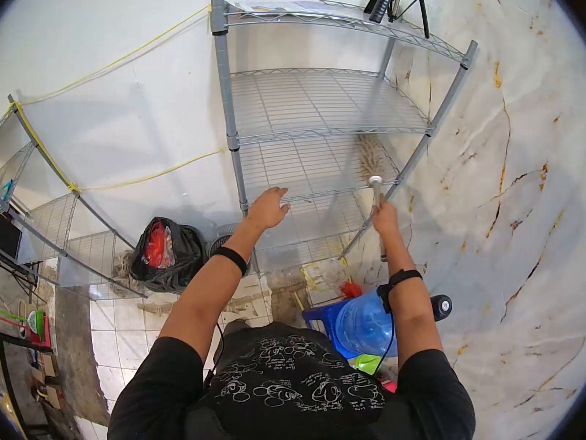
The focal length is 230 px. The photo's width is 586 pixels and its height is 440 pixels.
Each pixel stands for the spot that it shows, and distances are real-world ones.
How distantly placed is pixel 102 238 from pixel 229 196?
0.889 meters

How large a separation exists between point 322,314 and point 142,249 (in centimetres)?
92.6

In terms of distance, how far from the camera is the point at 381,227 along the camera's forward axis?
54.2cm

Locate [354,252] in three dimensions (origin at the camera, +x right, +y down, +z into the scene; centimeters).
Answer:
(39.7, 21.0, 141.1)

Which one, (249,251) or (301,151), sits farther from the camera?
(301,151)

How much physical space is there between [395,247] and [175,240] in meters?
0.936

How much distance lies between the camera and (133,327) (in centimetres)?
114.5

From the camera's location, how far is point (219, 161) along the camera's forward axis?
99.1 cm

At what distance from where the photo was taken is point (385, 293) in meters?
0.478

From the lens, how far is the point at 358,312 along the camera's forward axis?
830 millimetres

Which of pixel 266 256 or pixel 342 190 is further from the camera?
pixel 266 256

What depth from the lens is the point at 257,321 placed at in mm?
1304

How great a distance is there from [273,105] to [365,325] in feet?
2.744

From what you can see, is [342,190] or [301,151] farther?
[301,151]

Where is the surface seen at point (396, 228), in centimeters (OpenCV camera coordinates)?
(26.4, 2.2, 53.3)

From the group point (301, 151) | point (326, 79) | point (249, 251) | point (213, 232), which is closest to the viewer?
point (249, 251)

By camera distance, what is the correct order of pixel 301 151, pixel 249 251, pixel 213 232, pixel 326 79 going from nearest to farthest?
pixel 249 251 < pixel 326 79 < pixel 301 151 < pixel 213 232

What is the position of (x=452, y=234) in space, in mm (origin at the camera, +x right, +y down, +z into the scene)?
(528, 51, 605)

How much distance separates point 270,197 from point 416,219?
23.41 inches

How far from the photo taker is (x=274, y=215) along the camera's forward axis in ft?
1.684

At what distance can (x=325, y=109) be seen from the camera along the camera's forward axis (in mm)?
529

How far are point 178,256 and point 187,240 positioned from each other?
0.344 feet

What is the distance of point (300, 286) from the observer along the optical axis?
146.4cm
